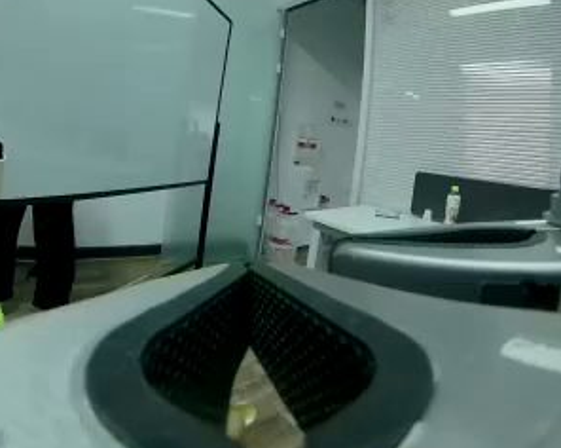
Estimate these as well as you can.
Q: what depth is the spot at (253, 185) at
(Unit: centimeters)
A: roughly 246.3 centimeters
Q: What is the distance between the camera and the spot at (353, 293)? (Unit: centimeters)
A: roughly 9.5 centimeters
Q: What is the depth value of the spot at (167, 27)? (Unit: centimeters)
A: roughly 83.6 centimeters
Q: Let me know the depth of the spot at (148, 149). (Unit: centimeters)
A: roughly 96.2 centimeters
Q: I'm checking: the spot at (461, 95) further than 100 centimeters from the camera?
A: yes
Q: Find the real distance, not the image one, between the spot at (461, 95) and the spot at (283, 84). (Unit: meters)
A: roughly 1.552 meters
